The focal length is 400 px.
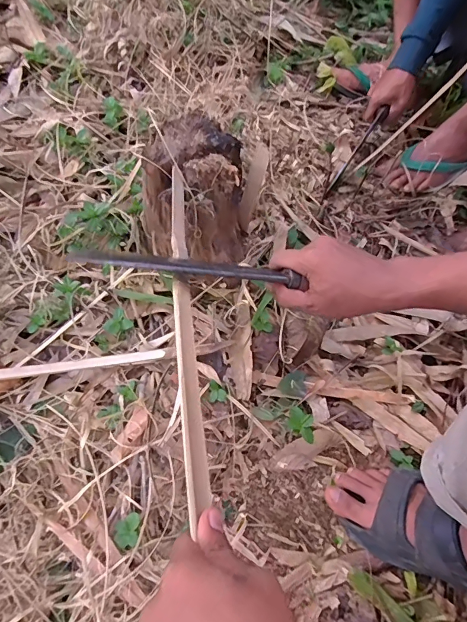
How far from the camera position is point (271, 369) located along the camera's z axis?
0.65 metres

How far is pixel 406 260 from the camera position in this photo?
1.309 ft

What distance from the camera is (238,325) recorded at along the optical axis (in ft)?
2.09

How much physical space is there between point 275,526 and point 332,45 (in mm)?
1033

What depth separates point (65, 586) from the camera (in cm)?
49.7

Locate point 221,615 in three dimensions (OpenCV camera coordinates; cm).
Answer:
(-0.5, 13.6, 18.0)

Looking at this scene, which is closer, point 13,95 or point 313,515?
point 313,515

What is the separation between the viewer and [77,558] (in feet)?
1.64

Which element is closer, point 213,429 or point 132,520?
point 132,520

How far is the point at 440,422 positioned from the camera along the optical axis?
595 mm

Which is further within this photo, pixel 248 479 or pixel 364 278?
pixel 248 479

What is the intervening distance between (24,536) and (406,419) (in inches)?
22.05

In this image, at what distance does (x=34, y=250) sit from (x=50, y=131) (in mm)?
312

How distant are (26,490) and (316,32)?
3.905 feet

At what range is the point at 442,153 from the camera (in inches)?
29.49

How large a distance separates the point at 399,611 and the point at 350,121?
89.0 cm

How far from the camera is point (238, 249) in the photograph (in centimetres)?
65.1

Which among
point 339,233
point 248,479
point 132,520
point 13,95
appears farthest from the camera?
point 13,95

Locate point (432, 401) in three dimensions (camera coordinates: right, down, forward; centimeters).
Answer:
(29.6, 13.5, 60.2)

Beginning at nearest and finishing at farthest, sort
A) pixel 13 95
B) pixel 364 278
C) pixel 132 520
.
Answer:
pixel 364 278
pixel 132 520
pixel 13 95

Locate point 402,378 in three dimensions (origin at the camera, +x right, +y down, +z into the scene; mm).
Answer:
(258, 103, 618)

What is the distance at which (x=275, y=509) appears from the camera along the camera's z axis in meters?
0.56

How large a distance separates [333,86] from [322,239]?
28.29 inches
